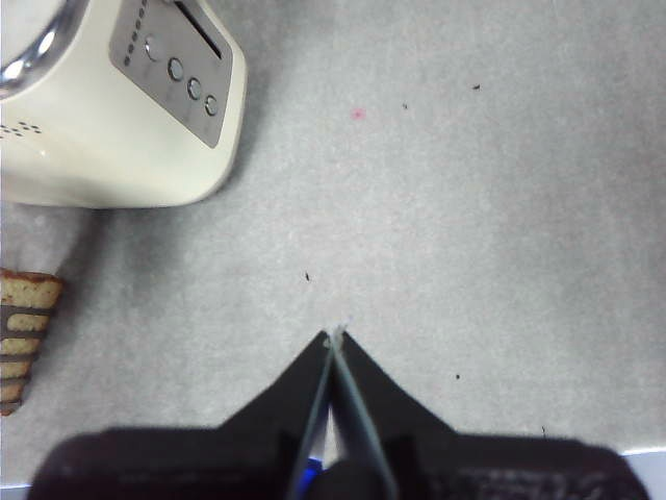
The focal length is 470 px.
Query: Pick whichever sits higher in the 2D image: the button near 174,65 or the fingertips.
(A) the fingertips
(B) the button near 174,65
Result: (B)
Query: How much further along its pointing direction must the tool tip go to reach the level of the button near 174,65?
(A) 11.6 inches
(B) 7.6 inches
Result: (B)
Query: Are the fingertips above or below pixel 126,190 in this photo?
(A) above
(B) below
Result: (B)
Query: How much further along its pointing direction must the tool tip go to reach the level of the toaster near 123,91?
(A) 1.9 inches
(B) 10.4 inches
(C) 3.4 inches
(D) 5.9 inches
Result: (D)
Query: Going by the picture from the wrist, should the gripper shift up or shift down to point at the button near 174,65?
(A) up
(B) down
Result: (A)
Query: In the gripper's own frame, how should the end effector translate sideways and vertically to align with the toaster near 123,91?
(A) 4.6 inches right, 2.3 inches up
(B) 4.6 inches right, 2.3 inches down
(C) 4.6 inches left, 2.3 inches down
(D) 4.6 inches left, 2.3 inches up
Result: (D)
